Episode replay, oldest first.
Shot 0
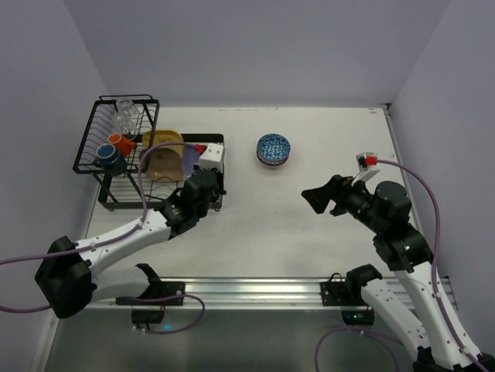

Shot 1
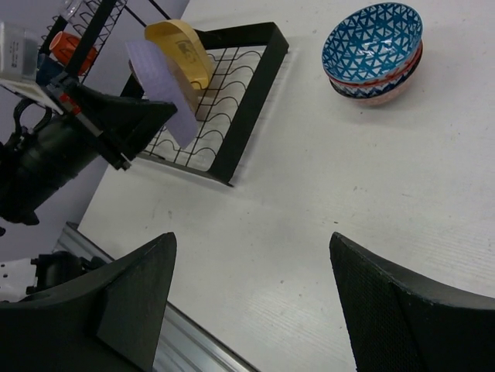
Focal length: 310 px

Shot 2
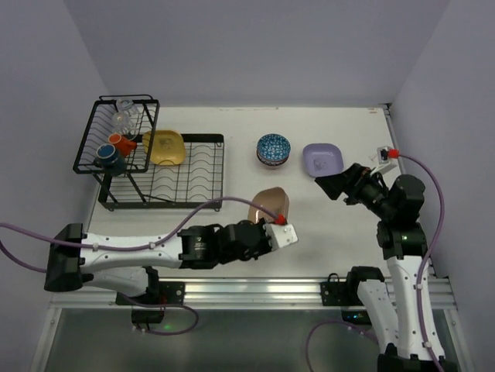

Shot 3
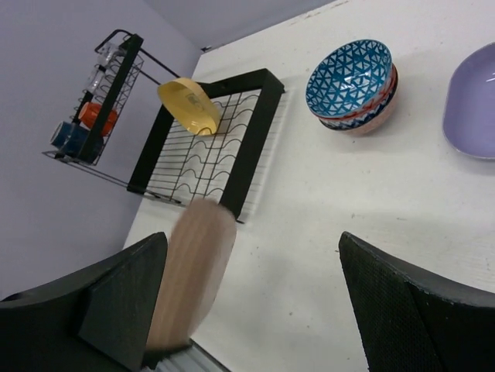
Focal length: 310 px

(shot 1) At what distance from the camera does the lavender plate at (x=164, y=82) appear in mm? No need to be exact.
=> 368 mm.
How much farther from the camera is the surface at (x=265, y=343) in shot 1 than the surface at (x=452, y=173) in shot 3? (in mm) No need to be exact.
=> 52 mm.
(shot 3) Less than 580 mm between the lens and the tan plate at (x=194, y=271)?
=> Yes.
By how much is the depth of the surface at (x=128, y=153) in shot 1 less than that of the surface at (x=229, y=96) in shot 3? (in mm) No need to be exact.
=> 360 mm.
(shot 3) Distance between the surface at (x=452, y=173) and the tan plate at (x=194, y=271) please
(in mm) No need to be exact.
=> 306 mm.
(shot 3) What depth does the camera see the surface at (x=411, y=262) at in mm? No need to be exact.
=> 341 mm.
